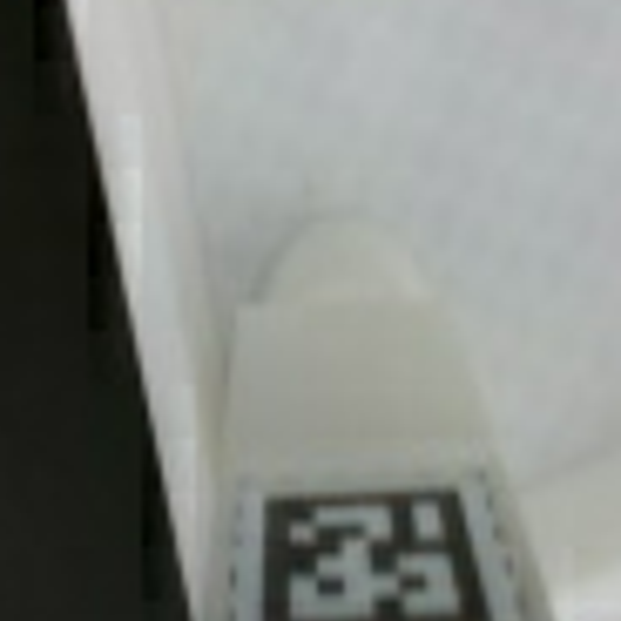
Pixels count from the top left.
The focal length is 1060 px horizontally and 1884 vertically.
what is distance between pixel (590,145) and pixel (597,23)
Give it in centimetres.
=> 1.1
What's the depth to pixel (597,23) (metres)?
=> 0.170
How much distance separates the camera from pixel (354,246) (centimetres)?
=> 17.2
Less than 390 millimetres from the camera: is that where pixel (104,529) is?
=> yep
